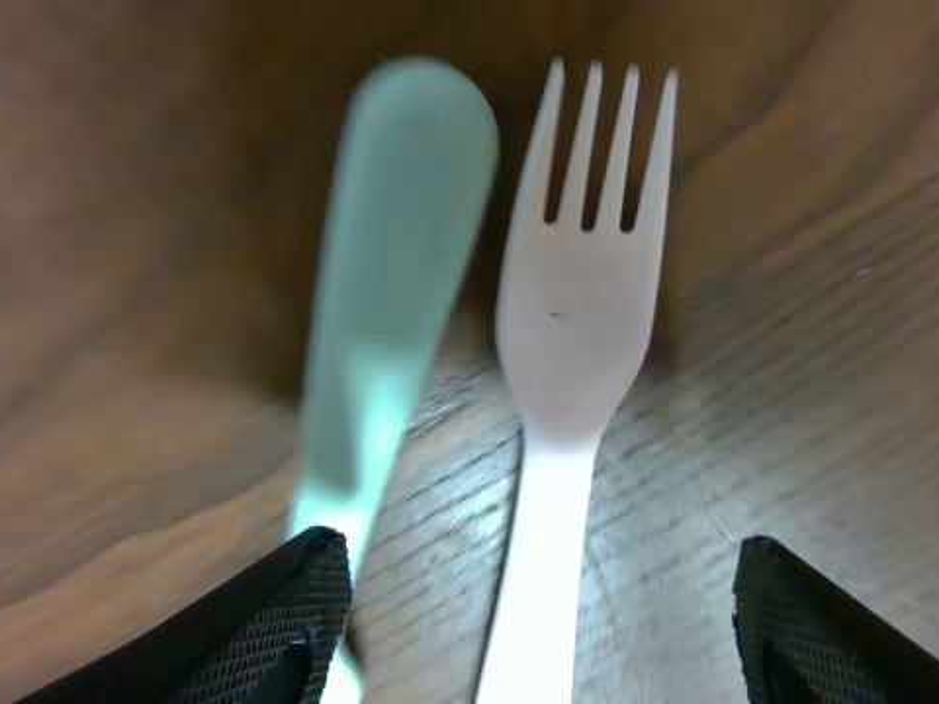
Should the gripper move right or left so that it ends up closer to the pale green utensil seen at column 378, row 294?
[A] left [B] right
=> [A] left
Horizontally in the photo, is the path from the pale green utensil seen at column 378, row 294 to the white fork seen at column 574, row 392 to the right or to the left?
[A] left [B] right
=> [B] right
